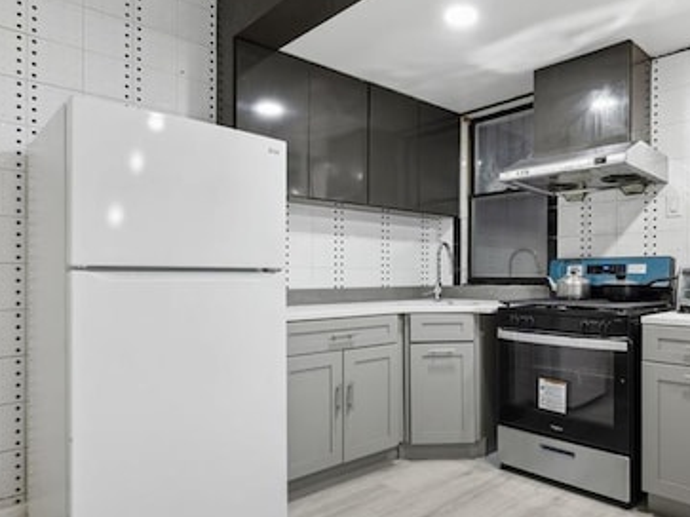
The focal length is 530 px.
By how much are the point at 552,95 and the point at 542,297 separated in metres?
1.30

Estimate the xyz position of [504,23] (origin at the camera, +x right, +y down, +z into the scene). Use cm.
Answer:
(82, -119, 255)

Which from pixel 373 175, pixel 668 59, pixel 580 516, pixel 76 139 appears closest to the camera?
pixel 76 139

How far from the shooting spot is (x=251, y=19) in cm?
265

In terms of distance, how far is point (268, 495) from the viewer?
2206mm

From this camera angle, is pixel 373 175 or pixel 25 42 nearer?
pixel 25 42

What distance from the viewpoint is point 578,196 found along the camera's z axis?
123 inches

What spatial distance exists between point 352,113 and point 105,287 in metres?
1.95

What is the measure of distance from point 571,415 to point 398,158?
197 cm

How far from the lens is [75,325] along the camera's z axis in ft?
5.96

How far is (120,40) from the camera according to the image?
8.97 feet

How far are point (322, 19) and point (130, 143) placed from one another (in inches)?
45.4

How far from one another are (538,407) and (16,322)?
238cm

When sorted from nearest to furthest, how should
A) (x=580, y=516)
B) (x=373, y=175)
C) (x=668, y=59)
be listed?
(x=580, y=516)
(x=668, y=59)
(x=373, y=175)

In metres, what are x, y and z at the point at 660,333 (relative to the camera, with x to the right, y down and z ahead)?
(1.38, 0.33, 2.07)

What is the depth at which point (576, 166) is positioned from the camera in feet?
8.39

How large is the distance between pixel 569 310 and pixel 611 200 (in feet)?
3.09

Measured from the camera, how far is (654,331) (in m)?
2.09

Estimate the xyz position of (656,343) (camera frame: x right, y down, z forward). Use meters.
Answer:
(1.37, 0.37, 2.09)

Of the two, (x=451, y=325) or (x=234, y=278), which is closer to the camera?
(x=234, y=278)

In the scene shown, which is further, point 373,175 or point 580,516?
point 373,175

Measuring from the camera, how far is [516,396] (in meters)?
2.72

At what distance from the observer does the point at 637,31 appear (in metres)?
2.48
